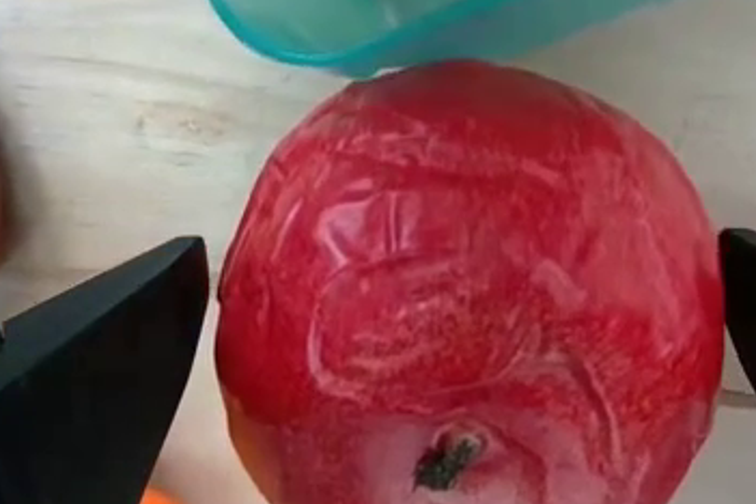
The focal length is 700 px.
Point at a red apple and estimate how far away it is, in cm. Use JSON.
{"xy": [470, 306], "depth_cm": 7.6}
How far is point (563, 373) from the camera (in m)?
0.076
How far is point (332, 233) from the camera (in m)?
0.081
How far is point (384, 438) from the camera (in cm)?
7.7
